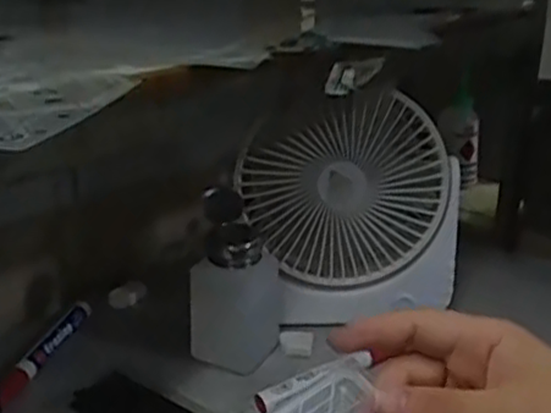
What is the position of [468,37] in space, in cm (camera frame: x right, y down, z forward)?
(18.5, -16.2, 71.3)

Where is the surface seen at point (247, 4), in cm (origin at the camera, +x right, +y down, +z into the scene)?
(-3.0, -21.9, 81.4)

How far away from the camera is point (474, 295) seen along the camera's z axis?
821 millimetres

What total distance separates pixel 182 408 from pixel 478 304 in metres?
0.41

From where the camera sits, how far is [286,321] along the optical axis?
609mm

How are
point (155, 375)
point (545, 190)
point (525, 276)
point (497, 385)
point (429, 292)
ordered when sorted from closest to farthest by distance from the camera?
1. point (497, 385)
2. point (155, 375)
3. point (429, 292)
4. point (525, 276)
5. point (545, 190)

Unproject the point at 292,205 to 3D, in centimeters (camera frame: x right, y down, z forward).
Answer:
(1.4, 0.0, 60.7)

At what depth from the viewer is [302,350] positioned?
59.0cm

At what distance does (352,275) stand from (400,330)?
0.27 m

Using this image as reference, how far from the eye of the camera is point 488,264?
806 millimetres

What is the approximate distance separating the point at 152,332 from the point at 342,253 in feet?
0.56

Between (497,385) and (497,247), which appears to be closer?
(497,385)

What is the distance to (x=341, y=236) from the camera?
60.8 cm

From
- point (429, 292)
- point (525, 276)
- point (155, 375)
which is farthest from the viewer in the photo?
point (525, 276)

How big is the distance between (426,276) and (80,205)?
12.35 inches

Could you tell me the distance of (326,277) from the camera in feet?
2.01

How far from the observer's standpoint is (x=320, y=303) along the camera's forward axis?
0.61 meters

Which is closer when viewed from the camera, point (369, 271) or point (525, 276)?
point (369, 271)

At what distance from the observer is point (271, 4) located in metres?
0.81

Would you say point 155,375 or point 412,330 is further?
point 155,375

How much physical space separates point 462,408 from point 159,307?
14.93 inches

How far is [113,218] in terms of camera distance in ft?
2.29

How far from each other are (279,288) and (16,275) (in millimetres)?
244
